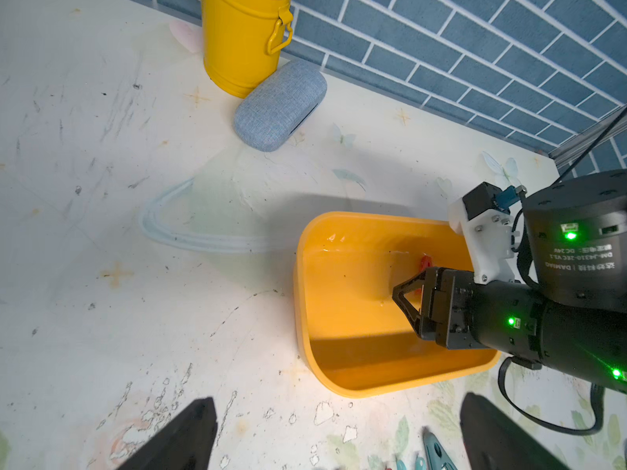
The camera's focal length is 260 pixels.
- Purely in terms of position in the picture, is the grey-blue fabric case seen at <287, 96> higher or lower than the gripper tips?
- The grey-blue fabric case seen at <287, 96> is higher in the picture.
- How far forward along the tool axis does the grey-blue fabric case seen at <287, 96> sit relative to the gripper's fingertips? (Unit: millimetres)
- Roughly 313 mm ahead of the tips.
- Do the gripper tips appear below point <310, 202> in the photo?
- Yes.
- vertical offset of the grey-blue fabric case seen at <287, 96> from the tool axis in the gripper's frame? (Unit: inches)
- Move the gripper 3.9 in up.
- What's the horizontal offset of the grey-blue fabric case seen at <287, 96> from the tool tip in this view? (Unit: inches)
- Maybe 2.5 in to the left.
